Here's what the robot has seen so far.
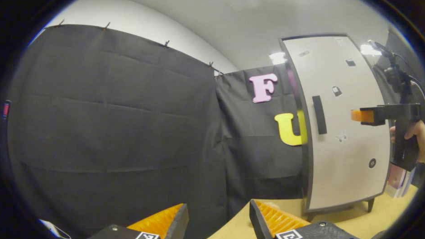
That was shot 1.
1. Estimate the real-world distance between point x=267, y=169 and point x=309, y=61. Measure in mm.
936mm
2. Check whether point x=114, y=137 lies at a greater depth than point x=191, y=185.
no
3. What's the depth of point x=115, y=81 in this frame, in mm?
730mm
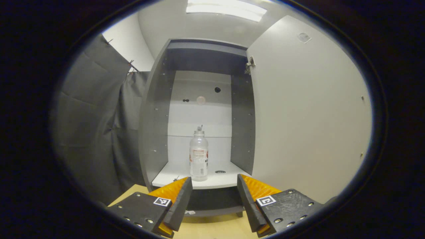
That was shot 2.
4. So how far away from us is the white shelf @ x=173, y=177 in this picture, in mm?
329mm
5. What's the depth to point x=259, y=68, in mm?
309mm
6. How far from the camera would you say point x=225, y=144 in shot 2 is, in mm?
582mm
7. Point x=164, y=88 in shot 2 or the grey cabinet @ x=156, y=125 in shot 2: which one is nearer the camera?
the grey cabinet @ x=156, y=125 in shot 2
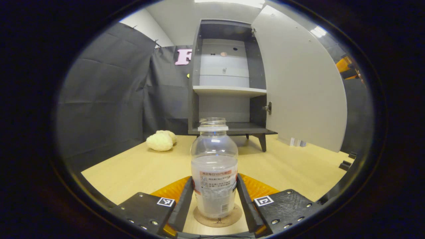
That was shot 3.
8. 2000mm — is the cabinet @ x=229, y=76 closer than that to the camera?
yes
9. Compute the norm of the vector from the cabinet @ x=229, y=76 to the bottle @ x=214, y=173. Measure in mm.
755mm
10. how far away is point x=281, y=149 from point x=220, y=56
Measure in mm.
858mm
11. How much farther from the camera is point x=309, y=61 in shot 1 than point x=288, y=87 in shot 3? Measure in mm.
175mm
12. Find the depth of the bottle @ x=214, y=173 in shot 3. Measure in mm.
106mm
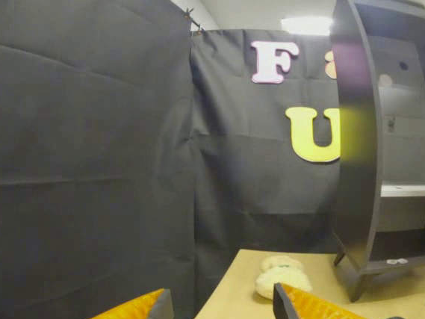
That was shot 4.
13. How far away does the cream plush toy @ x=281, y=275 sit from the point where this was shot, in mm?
540mm
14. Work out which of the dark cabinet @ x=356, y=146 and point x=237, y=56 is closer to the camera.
the dark cabinet @ x=356, y=146
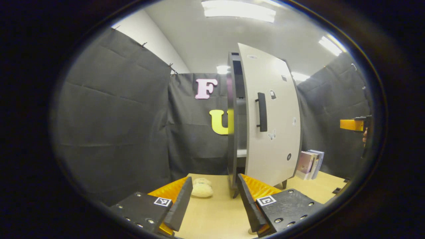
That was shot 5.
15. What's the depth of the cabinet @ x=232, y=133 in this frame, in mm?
548mm
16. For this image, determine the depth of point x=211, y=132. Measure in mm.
1181mm
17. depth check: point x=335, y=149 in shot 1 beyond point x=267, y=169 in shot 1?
no
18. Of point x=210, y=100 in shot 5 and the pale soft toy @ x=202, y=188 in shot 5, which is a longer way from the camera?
point x=210, y=100 in shot 5
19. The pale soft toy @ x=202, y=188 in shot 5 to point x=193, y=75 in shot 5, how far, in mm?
1569mm
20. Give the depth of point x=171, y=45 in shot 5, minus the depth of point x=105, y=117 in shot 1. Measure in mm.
1223mm
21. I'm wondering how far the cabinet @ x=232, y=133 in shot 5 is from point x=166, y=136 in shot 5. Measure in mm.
831mm
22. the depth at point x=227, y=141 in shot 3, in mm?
125mm
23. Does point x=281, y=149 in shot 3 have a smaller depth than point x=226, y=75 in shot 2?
yes
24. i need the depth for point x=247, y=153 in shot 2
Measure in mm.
391mm
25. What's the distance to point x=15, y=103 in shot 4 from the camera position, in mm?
439mm
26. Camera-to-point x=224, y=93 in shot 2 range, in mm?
636mm
